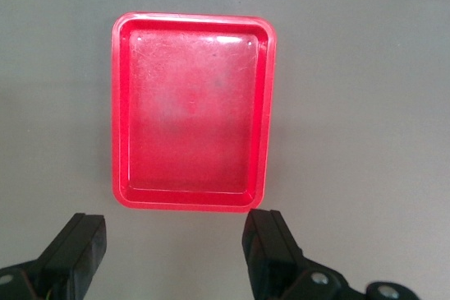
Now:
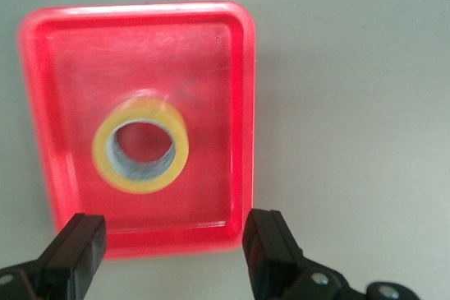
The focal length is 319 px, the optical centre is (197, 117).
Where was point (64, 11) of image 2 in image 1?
[143, 15]
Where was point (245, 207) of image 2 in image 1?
[259, 178]
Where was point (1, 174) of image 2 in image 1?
[76, 133]
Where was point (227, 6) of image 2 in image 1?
[257, 21]
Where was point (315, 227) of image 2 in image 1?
[316, 206]
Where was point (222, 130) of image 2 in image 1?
[246, 114]
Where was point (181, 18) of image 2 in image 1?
[224, 27]
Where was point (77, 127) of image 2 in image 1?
[139, 101]
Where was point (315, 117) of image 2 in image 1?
[319, 111]
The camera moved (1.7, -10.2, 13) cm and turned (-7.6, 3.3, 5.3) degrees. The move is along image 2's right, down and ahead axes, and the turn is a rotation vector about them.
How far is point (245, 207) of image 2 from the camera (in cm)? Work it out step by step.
Match in image 1: (259, 178)
Lens distortion: small
Without the rotation = (259, 178) rotated by (7.6, -3.3, -5.3) degrees = (243, 130)
Parallax in y = 130 - 207 = -77 px
Pixels from centre = 130 - 117 = 13 px
Depth = (focal length * move down - pixels from centre * move ahead) / parallax = (319 * (-10.2) - 13 * 13) / (-77) = (-3253.8 - 169) / (-77) = -3422.8 / (-77) = 44.5 cm
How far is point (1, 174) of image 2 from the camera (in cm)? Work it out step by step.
Match in image 1: (76, 133)
Lens distortion: small
Without the rotation = (76, 133) rotated by (7.6, -3.3, -5.3) degrees = (55, 103)
Parallax in y = 103 - 174 = -71 px
Pixels from centre = 103 - 117 = -14 px
Depth = (focal length * move down - pixels from centre * move ahead) / parallax = (319 * (-10.2) - (-14) * 13) / (-71) = (-3253.8 - (-182)) / (-71) = -3071.8 / (-71) = 43.3 cm
